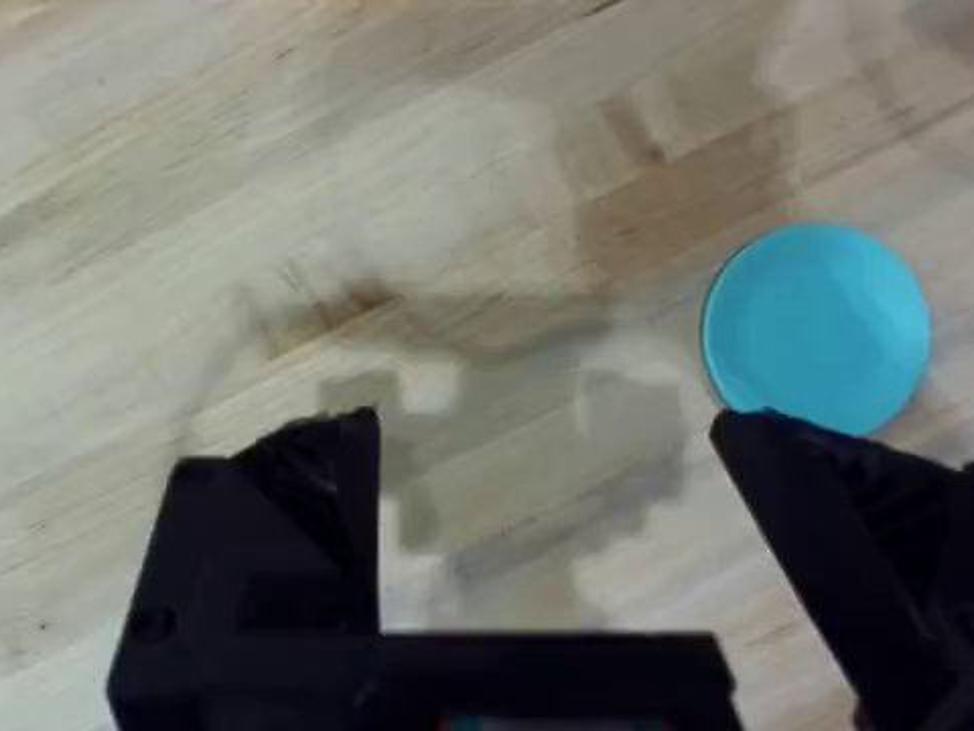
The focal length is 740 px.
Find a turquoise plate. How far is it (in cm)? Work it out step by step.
Location: (816, 327)
Opposite edges: (705, 300), (928, 347)
Apparent size = √((928 - 705)² + (347 - 300)²) = 228 px
Real size ≈ 11.5 cm
Distance = focal length × real size / apparent size = 740 × 11.5 / 228 = 37.3 cm
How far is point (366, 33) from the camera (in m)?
0.401
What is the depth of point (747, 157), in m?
0.393
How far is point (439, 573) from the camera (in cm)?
39.9
